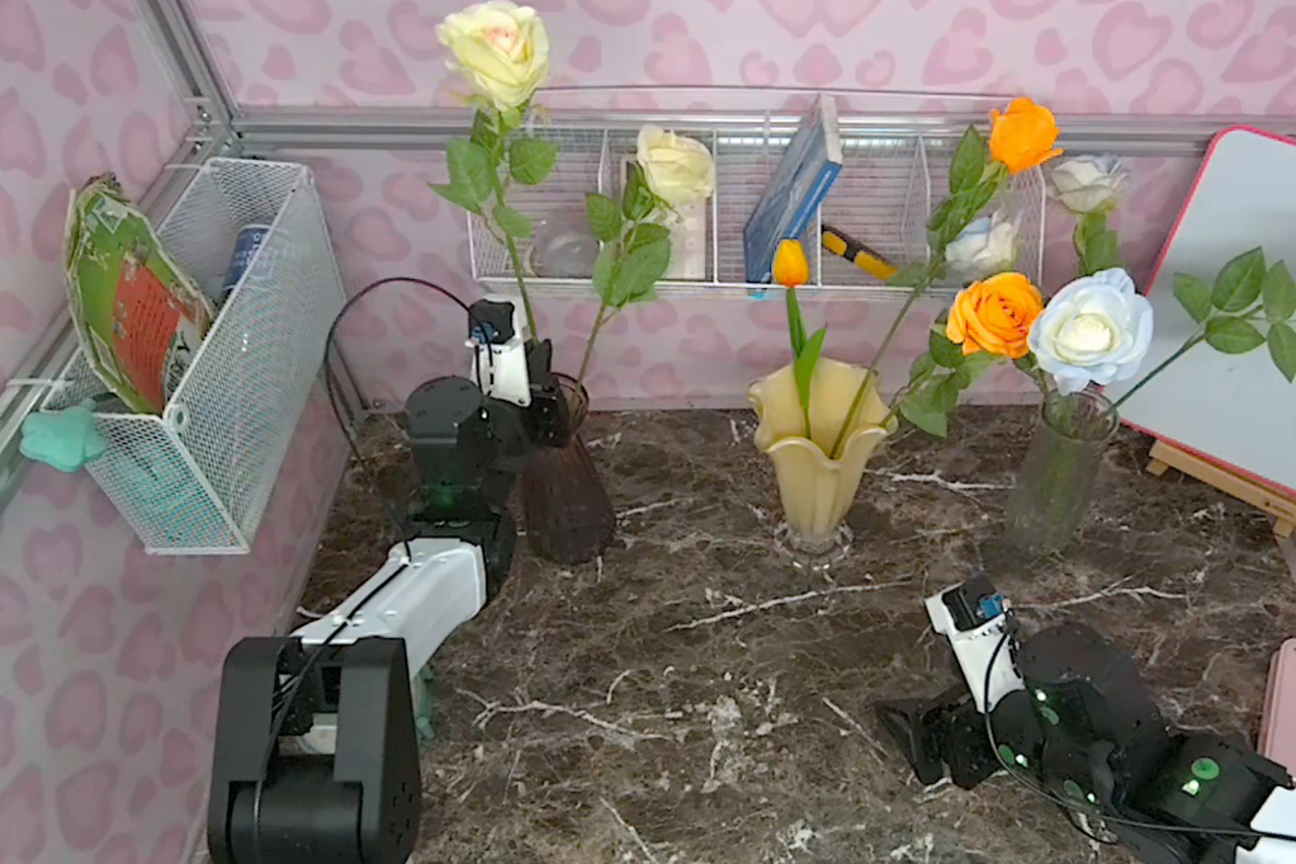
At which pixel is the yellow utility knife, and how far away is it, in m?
(842, 242), 0.999 m
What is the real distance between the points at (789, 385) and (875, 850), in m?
0.451
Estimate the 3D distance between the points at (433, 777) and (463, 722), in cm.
6.0
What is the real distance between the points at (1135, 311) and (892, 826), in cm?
50.9
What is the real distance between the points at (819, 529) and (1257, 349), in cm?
45.5
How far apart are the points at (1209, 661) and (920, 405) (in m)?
0.435
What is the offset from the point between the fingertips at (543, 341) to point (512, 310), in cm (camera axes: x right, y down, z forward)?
0.2, -0.8, -12.0
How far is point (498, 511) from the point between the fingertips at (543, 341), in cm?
22.0
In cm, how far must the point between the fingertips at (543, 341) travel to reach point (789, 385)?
24.4
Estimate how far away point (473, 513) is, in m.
0.753
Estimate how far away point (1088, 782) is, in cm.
61.7
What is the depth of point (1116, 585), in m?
1.057
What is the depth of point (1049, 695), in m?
0.595
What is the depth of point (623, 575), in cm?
107.4
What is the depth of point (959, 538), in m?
1.099
